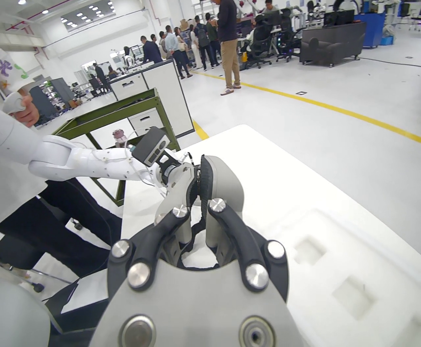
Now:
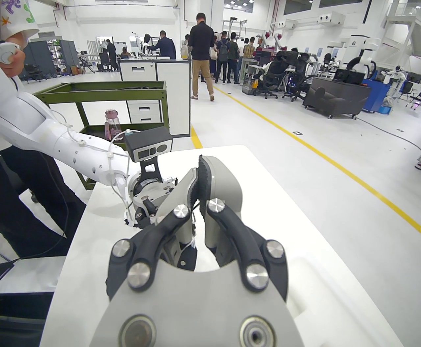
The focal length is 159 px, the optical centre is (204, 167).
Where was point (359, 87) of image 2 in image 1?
[353, 25]
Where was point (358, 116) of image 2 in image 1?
[360, 56]
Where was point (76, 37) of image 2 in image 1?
[63, 72]
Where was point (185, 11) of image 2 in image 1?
[153, 9]
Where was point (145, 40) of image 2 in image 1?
[126, 53]
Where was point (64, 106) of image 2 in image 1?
[76, 139]
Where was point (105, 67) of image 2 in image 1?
[98, 91]
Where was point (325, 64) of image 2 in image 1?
[309, 13]
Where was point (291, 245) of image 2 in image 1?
[305, 203]
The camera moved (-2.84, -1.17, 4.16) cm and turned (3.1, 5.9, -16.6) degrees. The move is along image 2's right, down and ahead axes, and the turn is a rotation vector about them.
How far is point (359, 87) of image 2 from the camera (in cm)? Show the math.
In image 1: (353, 25)
Lens distortion: too large to triangulate
Depth by eye ≈ 276.4 cm
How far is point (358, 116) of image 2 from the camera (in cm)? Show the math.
In image 1: (360, 56)
Lens distortion: too large to triangulate
Depth by eye ≈ 331.7 cm
